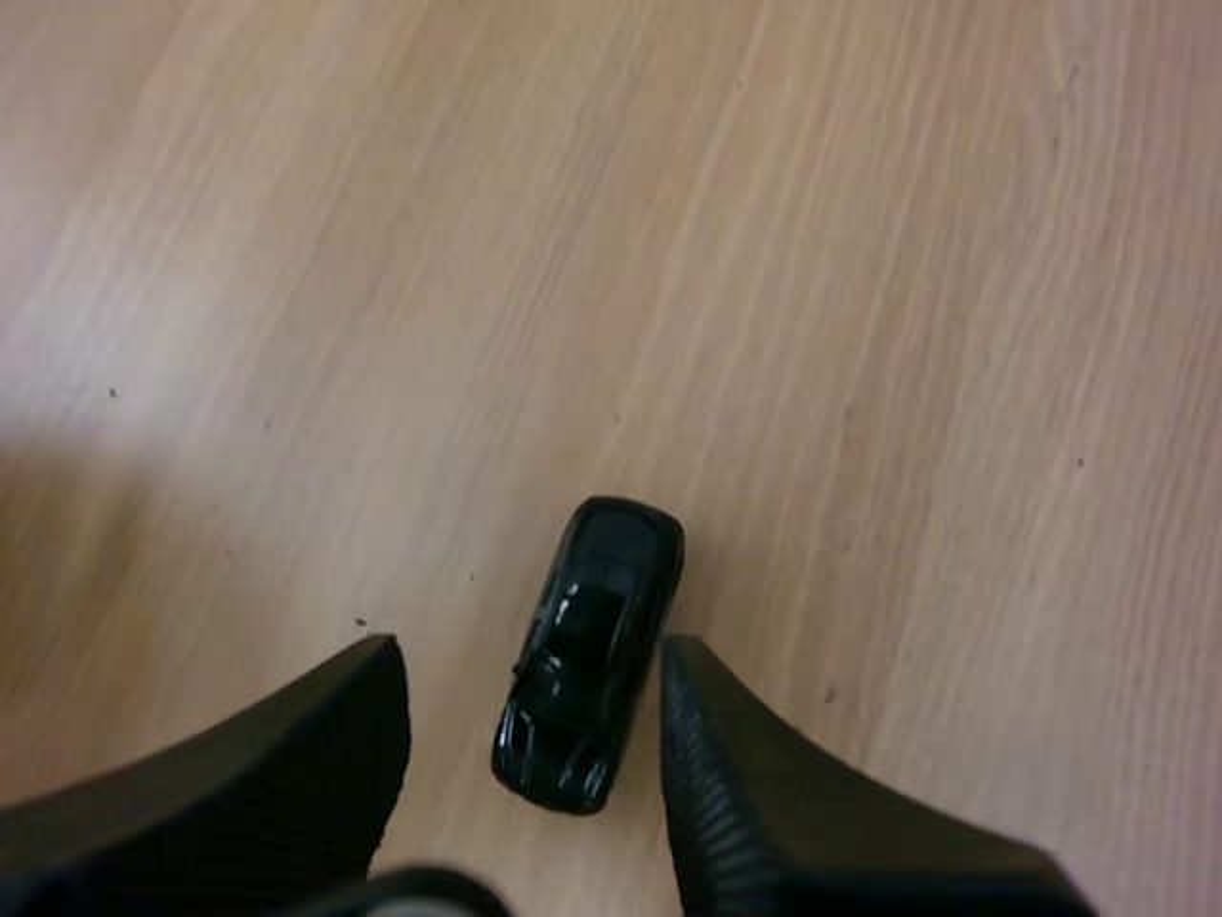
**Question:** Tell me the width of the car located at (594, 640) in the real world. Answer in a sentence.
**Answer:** I'd estimate 2.6 centimetres.

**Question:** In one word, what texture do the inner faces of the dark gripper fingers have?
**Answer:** Ridged

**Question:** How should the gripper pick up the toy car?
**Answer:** Gently, by its two long sides

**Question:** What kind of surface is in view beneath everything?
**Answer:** A light brown wooden surface

